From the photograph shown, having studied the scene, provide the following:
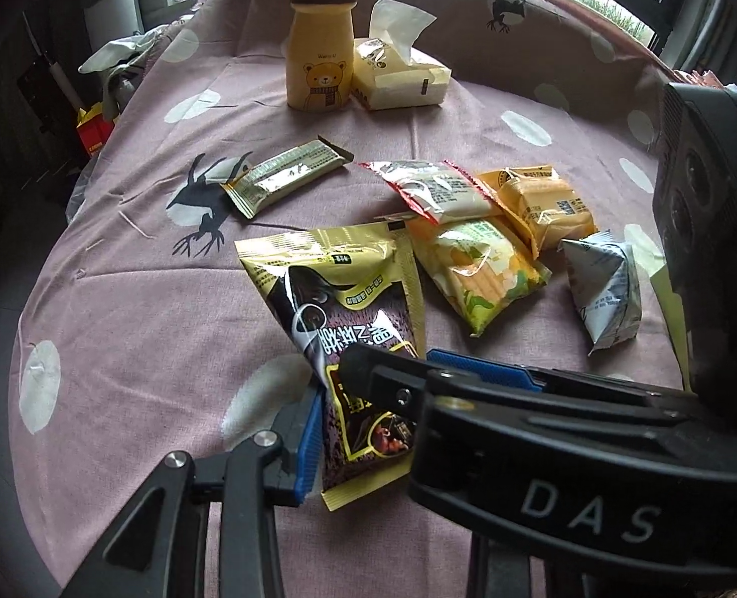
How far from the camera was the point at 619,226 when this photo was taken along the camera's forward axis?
0.737ft

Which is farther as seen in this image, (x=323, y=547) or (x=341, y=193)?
(x=341, y=193)

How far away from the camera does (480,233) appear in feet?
0.57

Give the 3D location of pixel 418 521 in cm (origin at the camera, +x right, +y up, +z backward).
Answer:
(2.2, -10.2, -11.3)

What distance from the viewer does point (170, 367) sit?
13.7 cm

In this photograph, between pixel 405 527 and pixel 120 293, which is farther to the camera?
pixel 120 293

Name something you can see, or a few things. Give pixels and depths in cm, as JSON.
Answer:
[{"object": "mauve dotted tablecloth", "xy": [126, 353], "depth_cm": 13.6}, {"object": "silver-white pouch", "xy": [605, 291], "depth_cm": 14.8}, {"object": "yellow bear bottle", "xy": [320, 61], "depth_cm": 21.8}, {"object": "orange packet", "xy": [543, 205], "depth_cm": 18.2}, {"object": "corn snack bag", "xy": [483, 272], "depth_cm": 15.8}, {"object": "gold bar", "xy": [287, 176], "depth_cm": 19.8}]

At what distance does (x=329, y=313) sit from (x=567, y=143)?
367 mm

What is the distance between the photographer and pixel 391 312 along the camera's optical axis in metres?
0.14

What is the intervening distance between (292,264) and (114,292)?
0.14 metres

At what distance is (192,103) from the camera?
0.851 ft

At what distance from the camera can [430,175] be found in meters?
0.19

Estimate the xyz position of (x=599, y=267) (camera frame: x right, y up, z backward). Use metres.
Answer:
(0.145, 0.020, -0.154)

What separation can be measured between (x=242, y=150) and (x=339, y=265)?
0.17 meters

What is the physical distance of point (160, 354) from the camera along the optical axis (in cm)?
14.0

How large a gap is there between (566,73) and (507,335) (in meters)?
0.51

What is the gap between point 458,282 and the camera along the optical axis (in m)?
0.16

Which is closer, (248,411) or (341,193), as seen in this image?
(248,411)
